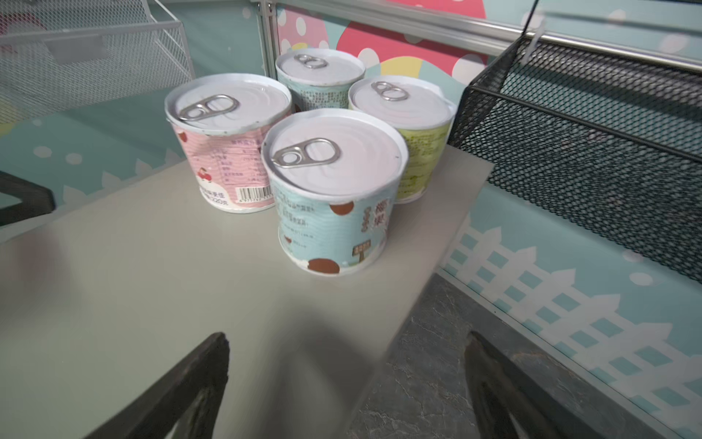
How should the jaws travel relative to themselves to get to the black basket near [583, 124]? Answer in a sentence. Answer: Move the gripper 0.177 metres to the right, 0.059 metres up and 0.123 metres forward.
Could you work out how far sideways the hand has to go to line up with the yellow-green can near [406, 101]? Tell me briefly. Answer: Probably 0.045 metres to the right.
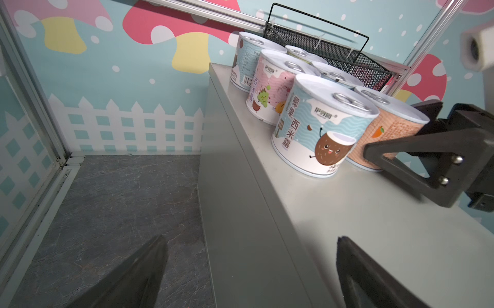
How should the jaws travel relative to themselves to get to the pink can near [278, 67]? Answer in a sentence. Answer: Move the gripper 0.031 metres to the right, 0.078 metres up and 0.130 metres forward.
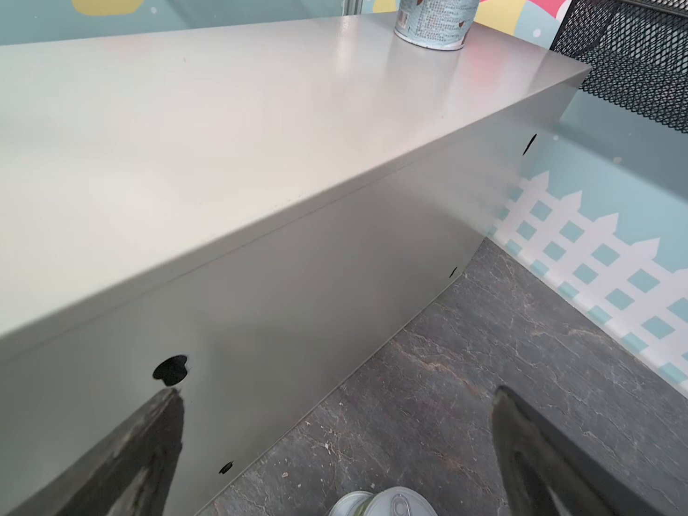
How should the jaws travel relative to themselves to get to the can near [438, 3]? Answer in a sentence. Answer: Move the gripper 0.096 metres to the right, 0.130 metres up and 0.273 metres forward.
